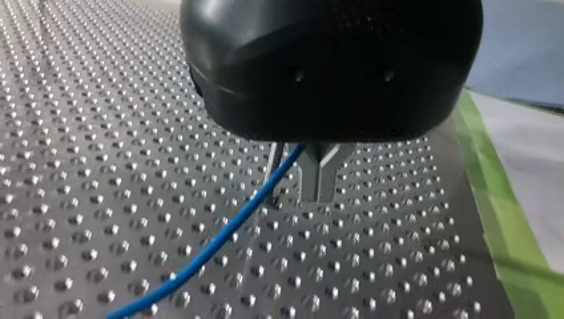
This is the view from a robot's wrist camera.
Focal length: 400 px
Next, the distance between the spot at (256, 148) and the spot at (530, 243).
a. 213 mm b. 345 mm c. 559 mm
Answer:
a
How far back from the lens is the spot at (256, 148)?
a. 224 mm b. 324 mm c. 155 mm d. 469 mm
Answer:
b
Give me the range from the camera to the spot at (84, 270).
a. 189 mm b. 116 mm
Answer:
a
